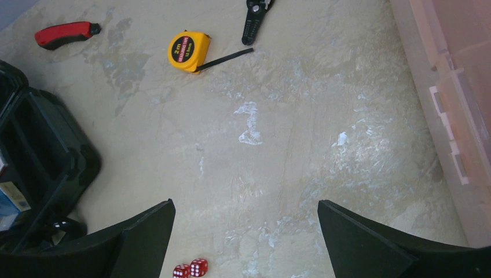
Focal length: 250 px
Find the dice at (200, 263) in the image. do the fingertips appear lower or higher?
Higher
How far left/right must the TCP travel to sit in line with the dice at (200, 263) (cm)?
Left 6.3 centimeters
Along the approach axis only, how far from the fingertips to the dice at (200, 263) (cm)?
Roughly 5.5 centimeters
